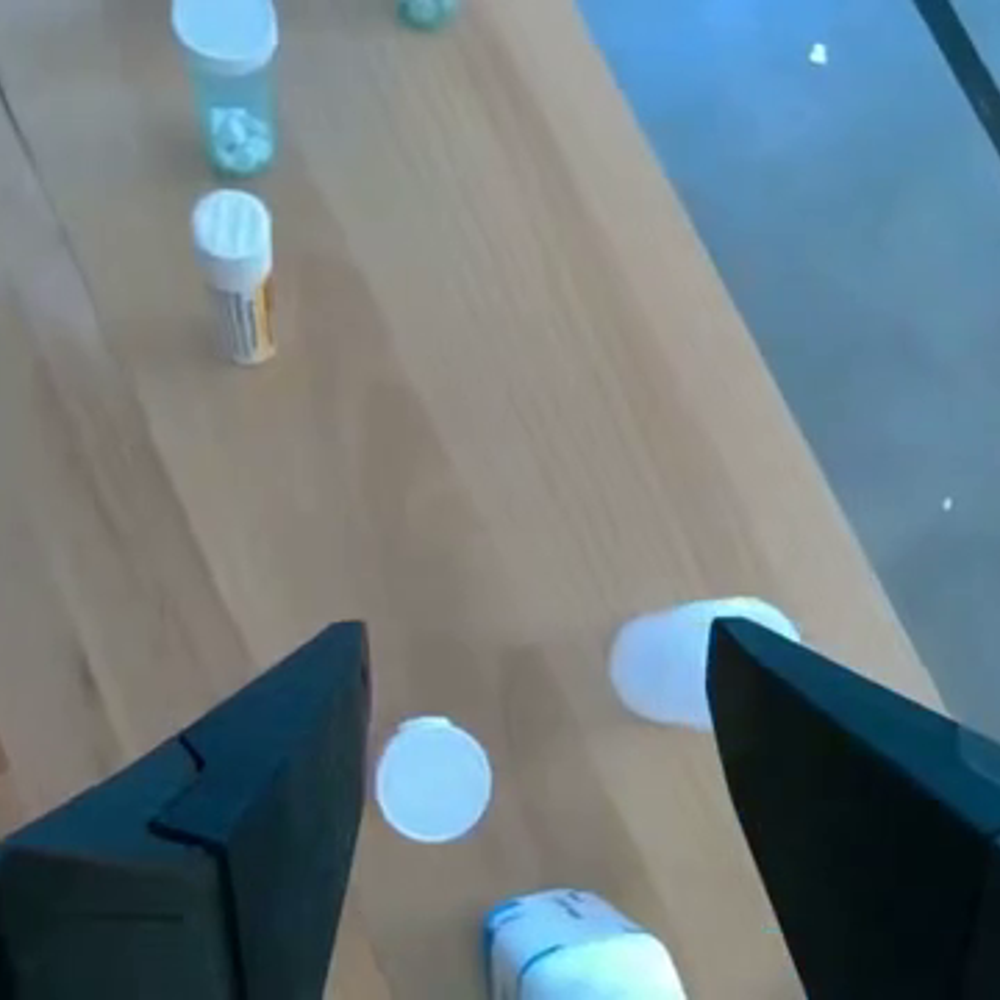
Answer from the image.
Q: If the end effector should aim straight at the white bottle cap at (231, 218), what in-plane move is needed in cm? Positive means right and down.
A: -6.6, -4.4
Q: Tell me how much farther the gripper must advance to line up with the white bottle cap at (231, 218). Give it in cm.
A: 12.4
